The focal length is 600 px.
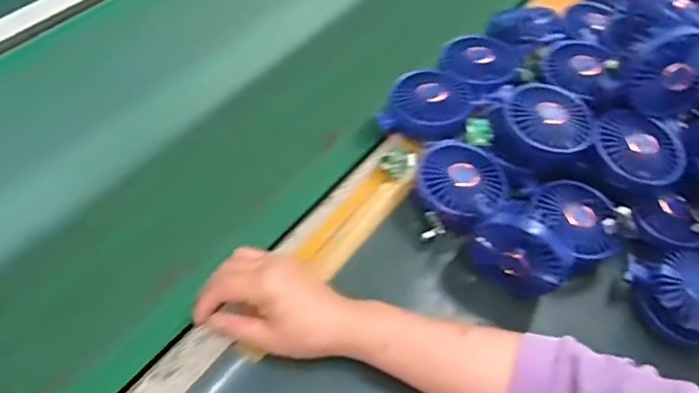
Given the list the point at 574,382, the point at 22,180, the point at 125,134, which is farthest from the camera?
the point at 125,134

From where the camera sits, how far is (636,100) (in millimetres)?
601

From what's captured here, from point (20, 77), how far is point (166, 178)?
19.0cm

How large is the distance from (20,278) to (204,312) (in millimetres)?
257

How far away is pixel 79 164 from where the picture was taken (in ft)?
2.247

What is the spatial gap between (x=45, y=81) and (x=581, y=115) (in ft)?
1.886

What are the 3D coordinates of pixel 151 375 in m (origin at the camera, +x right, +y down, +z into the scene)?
(-0.159, 0.144, 0.490)

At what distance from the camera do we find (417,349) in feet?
1.586

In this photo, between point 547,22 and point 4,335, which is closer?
point 4,335

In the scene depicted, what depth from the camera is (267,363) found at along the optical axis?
0.499 meters

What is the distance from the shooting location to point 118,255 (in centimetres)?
69.5

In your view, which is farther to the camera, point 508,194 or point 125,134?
point 125,134

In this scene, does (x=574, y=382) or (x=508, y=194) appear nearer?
(x=574, y=382)

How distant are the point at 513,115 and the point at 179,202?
407 millimetres

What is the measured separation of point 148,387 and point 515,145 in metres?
0.406

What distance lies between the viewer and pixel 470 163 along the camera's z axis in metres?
0.610

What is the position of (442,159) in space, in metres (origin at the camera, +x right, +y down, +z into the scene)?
(0.093, -0.037, 0.603)

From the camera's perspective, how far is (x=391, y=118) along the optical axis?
0.645 metres

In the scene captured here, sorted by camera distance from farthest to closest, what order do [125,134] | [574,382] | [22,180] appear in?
[125,134]
[22,180]
[574,382]

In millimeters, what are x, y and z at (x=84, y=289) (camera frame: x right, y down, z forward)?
(-292, 103, 668)

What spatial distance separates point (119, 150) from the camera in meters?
0.709

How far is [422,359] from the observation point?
0.482 metres

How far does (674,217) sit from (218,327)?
44.1cm
